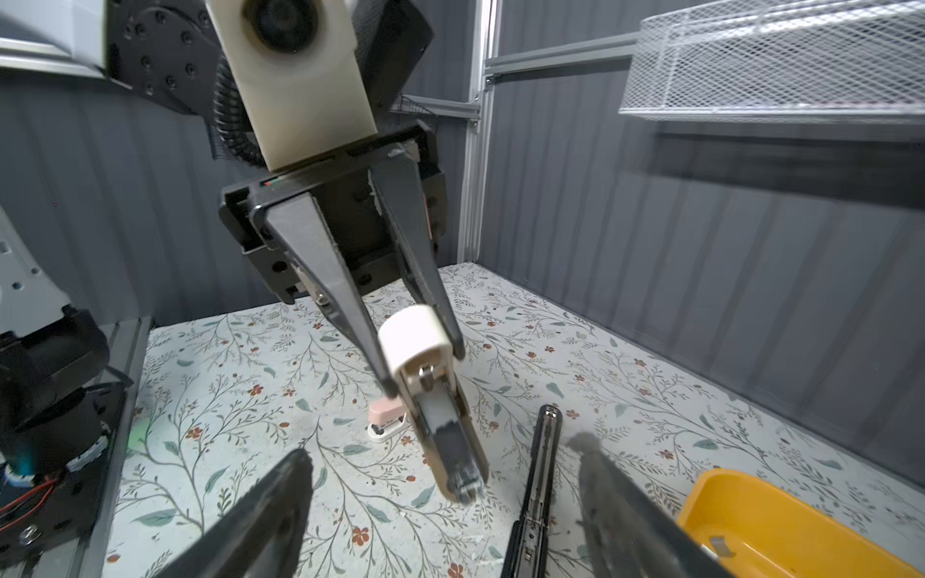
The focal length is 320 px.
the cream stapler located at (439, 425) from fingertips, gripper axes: left: 0.1 cm, then up: 0.2 cm, then forward: 1.2 cm
